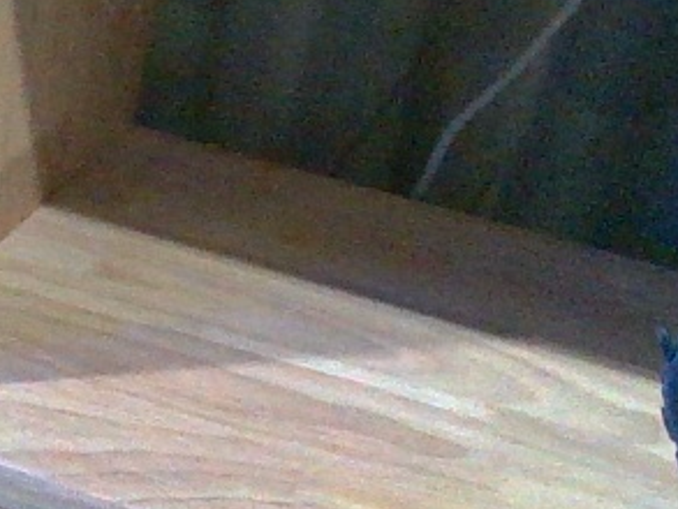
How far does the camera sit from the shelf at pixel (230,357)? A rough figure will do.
Around 36 cm
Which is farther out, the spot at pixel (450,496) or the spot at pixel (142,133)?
The spot at pixel (142,133)
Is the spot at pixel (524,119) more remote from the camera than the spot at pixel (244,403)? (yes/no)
Yes
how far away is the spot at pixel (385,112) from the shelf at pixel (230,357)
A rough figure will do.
Around 31 cm
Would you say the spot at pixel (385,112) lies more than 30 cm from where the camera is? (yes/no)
Yes
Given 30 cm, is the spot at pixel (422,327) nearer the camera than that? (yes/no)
No
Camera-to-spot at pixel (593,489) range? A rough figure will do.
Around 35 cm
